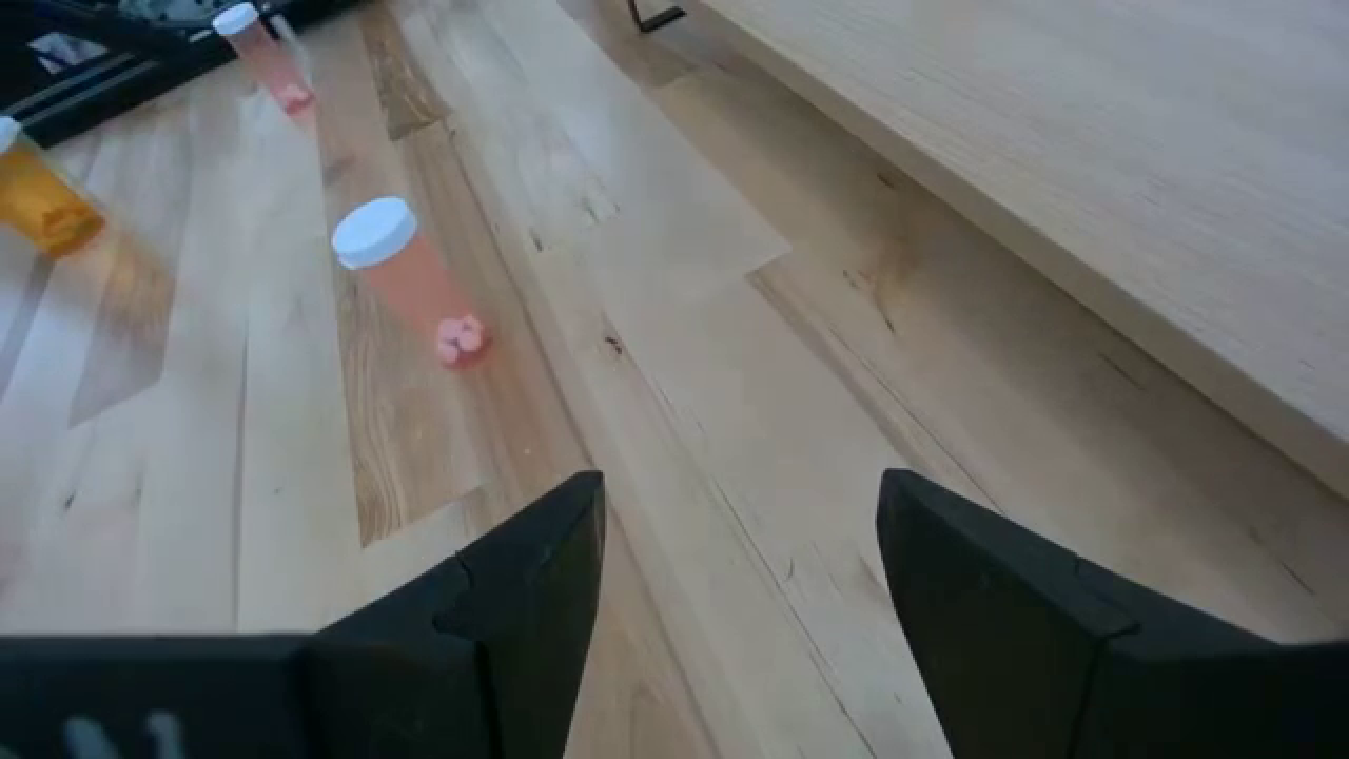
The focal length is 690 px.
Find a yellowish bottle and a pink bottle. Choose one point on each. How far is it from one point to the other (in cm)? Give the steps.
Yellowish bottle: pixel (53, 218), depth ≈ 41.7 cm
Pink bottle: pixel (382, 249), depth ≈ 21.6 cm
Difference in the image plane ≈ 29.8 cm
Depth difference = 41.7 − 21.6 = 20.1 cm
Straight-line distance = √(difference in the image plane² + depth difference²) = √(29.8² + 20.1²) = 35.9 cm
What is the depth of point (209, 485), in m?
0.258
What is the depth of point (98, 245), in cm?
42.1
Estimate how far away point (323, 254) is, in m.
0.341
